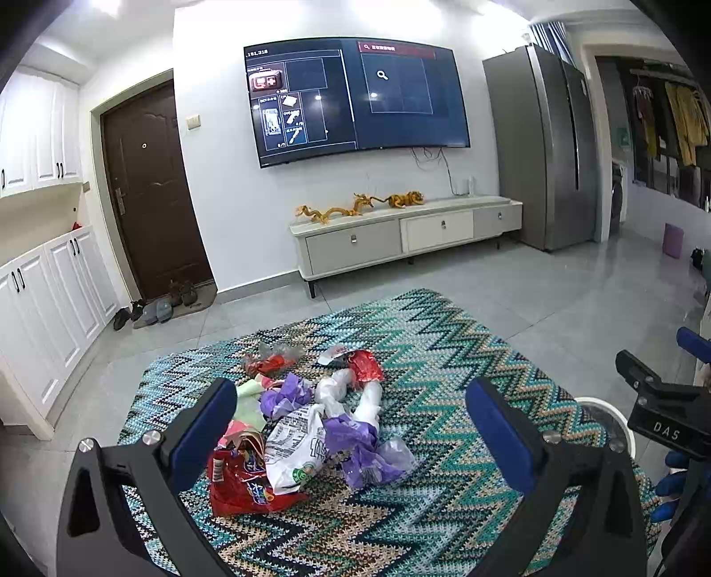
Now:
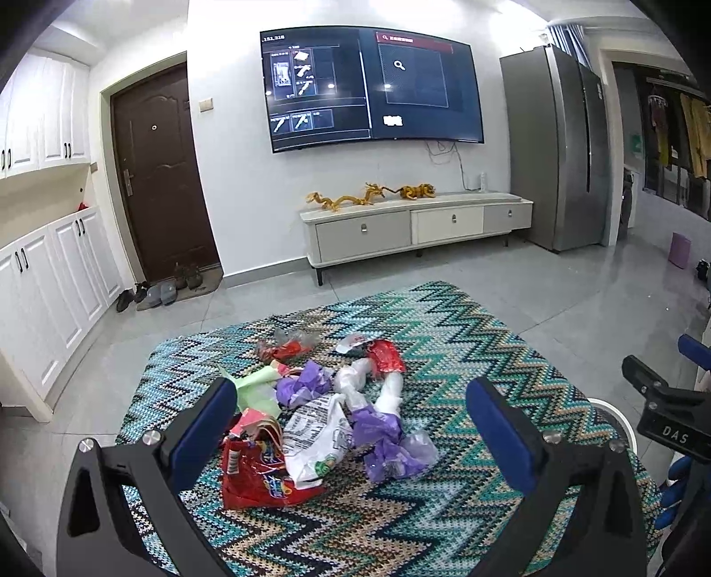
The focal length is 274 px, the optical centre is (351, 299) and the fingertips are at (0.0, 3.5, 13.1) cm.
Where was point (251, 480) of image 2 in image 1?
[235, 488]
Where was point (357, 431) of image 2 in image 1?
[329, 439]
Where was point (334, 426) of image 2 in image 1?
[313, 435]
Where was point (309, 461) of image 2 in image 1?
[287, 469]
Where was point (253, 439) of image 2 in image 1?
[236, 448]
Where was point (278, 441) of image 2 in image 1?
[260, 451]
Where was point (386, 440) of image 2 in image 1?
[362, 448]
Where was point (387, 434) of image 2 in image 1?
[360, 442]
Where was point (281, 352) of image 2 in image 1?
[265, 365]
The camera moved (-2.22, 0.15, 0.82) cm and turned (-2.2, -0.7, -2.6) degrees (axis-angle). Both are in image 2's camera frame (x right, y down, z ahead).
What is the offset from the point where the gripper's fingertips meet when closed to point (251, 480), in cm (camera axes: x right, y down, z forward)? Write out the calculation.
In image 1: (235, 488)
Lens distortion: too large to triangulate
Depth by eye ≈ 17.5 cm
Right of the camera ≈ -8.1 cm
Down from the camera ≈ 14.7 cm
From the fingertips = (right, down, depth) − fingertips = (-8.1, 14.7, 17.5) − (0.0, 3.5, 13.1) = (-8.1, 11.2, 4.4) cm
Is that point where the fingertips would close? no
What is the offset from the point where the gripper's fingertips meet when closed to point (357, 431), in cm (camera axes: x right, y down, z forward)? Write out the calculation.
In image 1: (329, 439)
Lens distortion: too large to triangulate
Depth by eye ≈ 18.7 cm
Right of the camera ≈ 0.4 cm
Down from the camera ≈ 9.9 cm
From the fingertips = (right, down, depth) − fingertips = (0.4, 9.9, 18.7) − (0.0, 3.5, 13.1) = (0.4, 6.4, 5.6) cm
Is that point where the fingertips would close? no
